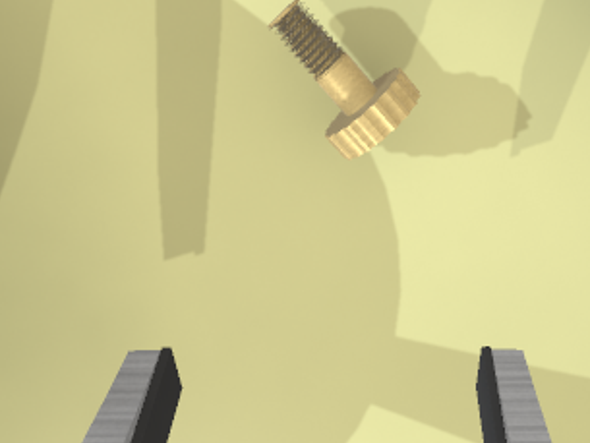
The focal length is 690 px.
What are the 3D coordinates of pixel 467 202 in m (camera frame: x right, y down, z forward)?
(0.038, -0.004, 0.150)

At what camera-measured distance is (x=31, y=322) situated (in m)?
0.15

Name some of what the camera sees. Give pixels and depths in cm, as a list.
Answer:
- bolt (347, 86): 12.9 cm

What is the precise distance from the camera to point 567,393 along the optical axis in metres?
0.17

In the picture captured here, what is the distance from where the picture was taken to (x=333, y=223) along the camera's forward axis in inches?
5.88

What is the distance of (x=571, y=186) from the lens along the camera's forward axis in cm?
15.0

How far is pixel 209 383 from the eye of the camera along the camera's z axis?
6.19 inches

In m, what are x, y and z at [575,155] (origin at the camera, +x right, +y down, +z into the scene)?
(0.062, -0.015, 0.148)

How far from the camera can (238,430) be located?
0.528 ft

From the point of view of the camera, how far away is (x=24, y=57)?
0.14m

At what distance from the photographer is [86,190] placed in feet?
0.47
